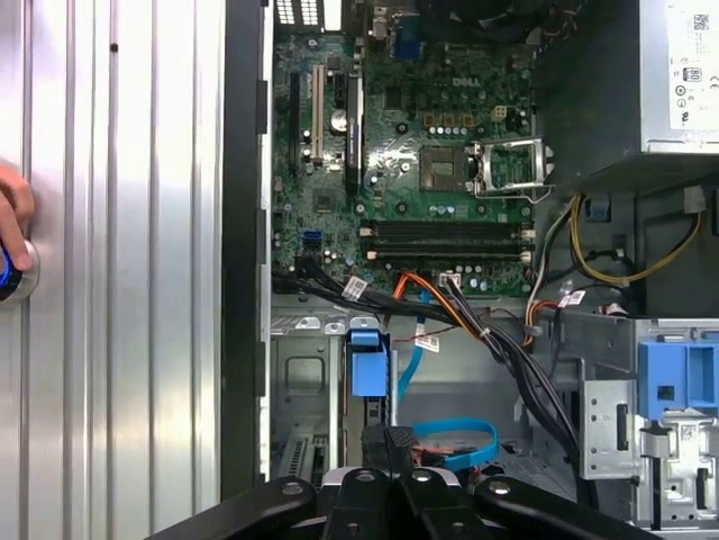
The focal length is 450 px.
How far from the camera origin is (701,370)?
271 millimetres

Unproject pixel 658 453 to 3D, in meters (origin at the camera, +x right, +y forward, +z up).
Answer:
(0.183, 0.268, -0.108)

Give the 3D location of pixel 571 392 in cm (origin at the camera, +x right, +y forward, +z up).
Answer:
(16.1, 33.4, -8.7)

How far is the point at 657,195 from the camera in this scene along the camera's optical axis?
398 millimetres

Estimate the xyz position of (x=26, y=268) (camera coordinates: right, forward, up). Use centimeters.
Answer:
(-29.6, 39.3, 0.8)

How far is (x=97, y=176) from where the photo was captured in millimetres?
422

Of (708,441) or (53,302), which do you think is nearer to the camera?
(708,441)

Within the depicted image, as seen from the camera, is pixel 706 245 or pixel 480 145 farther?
pixel 480 145

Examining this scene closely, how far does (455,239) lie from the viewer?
41.0 centimetres

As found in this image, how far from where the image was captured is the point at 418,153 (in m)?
0.416

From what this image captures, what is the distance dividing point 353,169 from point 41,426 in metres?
0.373

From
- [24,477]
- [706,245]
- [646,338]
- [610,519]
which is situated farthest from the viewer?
[24,477]

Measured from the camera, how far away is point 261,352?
0.256m

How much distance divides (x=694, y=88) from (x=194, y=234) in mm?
405

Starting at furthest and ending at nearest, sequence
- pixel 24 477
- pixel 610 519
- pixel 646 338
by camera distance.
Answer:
pixel 24 477 → pixel 646 338 → pixel 610 519

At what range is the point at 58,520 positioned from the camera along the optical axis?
0.408 m

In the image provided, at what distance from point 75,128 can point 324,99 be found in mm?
241

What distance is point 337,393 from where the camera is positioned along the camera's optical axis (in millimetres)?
271

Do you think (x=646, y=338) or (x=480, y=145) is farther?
(x=480, y=145)

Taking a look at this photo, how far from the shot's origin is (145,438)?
16.40 inches

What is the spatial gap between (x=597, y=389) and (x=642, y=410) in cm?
2.9

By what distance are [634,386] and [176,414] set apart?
1.236 feet

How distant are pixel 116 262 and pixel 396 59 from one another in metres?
0.327
